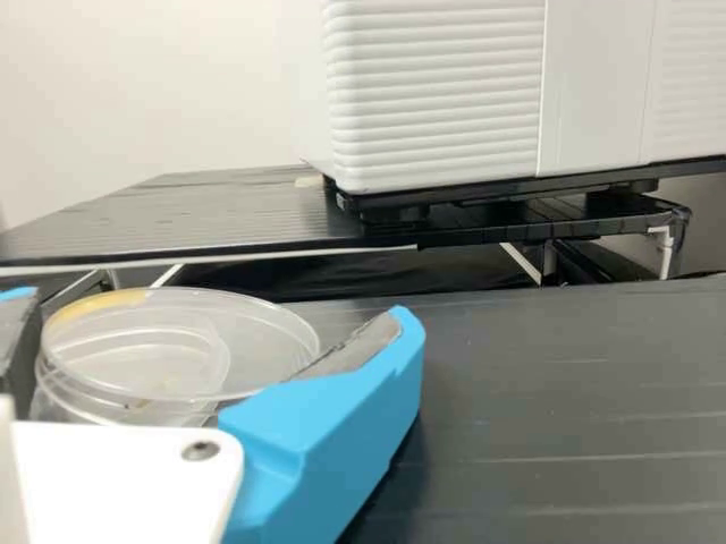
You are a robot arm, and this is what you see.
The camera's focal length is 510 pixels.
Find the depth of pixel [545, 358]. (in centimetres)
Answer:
18.9
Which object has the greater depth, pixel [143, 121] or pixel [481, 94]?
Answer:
pixel [143, 121]
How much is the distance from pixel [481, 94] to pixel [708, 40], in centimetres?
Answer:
14.3
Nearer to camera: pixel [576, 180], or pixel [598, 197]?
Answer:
pixel [576, 180]
